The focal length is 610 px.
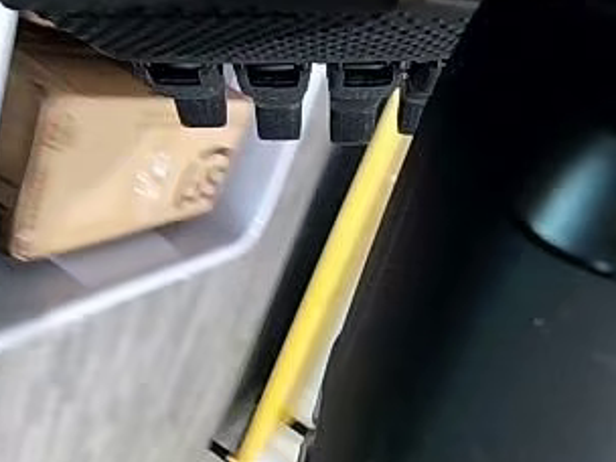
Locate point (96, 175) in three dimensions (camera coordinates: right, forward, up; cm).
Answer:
(-17.7, 51.6, 4.6)

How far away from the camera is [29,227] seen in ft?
1.57

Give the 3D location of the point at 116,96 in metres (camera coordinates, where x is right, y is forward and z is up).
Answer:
(-0.154, 0.492, 0.108)

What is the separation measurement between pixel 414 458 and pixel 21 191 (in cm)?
46.0

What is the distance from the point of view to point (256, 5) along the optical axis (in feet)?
0.20

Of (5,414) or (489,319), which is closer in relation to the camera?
(489,319)

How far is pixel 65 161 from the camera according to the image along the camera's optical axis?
1.575 feet

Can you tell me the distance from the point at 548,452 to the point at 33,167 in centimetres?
46.1

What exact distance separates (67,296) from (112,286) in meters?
0.04

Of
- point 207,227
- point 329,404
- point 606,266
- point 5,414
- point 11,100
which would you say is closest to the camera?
point 606,266

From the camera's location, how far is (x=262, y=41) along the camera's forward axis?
0.267 ft

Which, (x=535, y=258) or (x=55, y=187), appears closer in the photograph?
(x=535, y=258)

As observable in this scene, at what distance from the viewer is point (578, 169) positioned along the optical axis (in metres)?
0.05

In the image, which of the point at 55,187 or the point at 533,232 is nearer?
the point at 533,232

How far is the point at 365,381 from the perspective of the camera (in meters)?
0.07

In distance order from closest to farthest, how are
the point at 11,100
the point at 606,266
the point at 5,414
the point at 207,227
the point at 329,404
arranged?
the point at 606,266 → the point at 329,404 → the point at 11,100 → the point at 207,227 → the point at 5,414

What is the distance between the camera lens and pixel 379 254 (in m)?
0.07

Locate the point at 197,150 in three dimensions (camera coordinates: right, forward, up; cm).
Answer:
(-11.1, 61.7, 8.0)

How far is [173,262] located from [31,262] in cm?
14.0

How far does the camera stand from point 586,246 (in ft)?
0.16

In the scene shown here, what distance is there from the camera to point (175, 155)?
23.31 inches

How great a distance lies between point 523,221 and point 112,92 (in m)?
0.48

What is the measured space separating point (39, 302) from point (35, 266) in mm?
33
